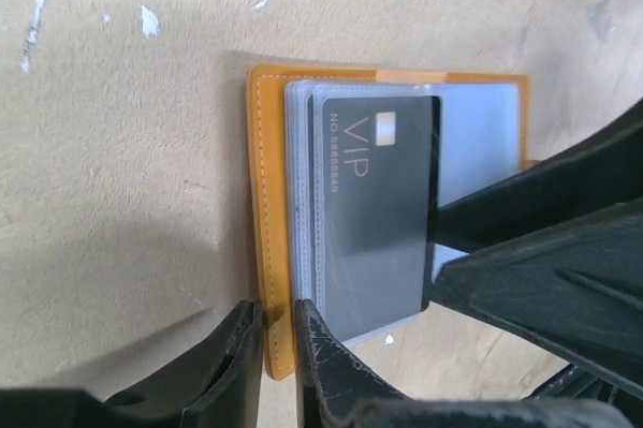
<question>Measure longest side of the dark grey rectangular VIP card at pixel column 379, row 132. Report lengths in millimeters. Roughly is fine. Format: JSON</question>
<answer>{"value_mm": 84}</answer>
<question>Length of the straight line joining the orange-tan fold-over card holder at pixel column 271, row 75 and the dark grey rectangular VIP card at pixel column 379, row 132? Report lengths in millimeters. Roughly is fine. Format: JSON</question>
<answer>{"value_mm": 42}</answer>
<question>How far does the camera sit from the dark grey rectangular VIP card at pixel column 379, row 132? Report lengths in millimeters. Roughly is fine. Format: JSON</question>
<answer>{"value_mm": 157}</answer>
